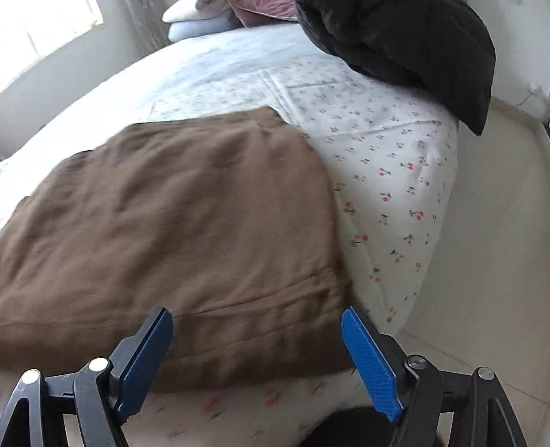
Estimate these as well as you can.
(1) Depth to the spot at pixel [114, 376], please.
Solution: 62 millimeters
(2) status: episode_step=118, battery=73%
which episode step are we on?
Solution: We're on episode step 118.
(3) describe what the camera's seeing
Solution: A brown piece of fabric is spread out on a bed with a white floral sheet, with a dark puffy item and some pillows or folded bedding behind it and black-and-blue gripper fingers in the foreground.
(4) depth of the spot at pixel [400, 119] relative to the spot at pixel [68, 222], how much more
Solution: 86 millimeters
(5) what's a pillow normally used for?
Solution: It supports your head while you sleep or rest.
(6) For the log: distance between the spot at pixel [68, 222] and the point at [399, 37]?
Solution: 528 millimeters
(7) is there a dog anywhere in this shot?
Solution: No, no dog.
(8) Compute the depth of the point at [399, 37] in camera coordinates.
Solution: 287 millimeters
